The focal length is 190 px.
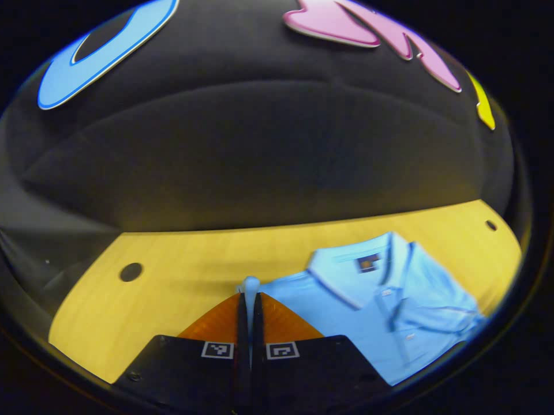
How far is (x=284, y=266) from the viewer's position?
233mm

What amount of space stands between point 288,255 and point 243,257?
6.3cm

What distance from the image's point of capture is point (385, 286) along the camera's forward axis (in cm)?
18.7

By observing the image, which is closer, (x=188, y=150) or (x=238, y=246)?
(x=188, y=150)

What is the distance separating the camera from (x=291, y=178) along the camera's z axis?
23.5cm

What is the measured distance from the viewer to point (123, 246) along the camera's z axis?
10.73 inches

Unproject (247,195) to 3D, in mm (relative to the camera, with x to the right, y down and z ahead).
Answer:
(-39, -18, 251)

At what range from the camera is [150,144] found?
175 millimetres

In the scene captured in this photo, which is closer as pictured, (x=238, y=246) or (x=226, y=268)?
(x=226, y=268)

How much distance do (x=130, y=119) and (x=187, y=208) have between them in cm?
17.3

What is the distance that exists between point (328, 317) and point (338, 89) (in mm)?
278

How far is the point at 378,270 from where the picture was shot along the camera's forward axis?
21.2cm

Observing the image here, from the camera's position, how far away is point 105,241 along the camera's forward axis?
0.945ft

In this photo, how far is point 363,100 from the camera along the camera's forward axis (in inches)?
6.34

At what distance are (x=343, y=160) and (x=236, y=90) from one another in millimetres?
154

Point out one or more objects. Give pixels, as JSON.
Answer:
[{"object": "sleeve", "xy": [250, 283]}]

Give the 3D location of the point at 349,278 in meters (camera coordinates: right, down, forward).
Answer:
(0.093, 0.100, 0.206)

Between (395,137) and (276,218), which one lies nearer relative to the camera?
(395,137)
